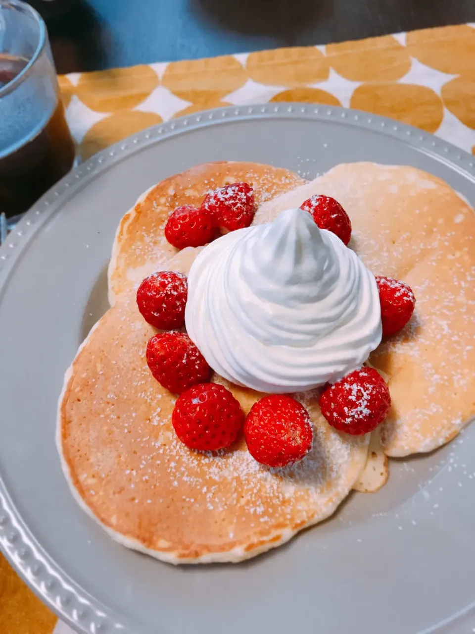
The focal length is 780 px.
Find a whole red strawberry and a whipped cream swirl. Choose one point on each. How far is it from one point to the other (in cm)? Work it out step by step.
Whole red strawberry: pixel (278, 431), depth ≈ 26.8 cm
Whipped cream swirl: pixel (282, 306), depth ≈ 27.9 cm
Gap in the image plane ≈ 4.3 cm
Depth gap = 27.9 - 26.8 = 1.1 cm
Total distance = √(gap in the image plane² + depth gap²) = √(4.3² + 1.1²) = 4.4 cm
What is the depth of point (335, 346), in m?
0.282
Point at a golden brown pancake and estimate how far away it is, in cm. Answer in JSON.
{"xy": [176, 475], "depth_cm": 28.3}
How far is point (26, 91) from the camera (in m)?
0.355
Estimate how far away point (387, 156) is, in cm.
36.3
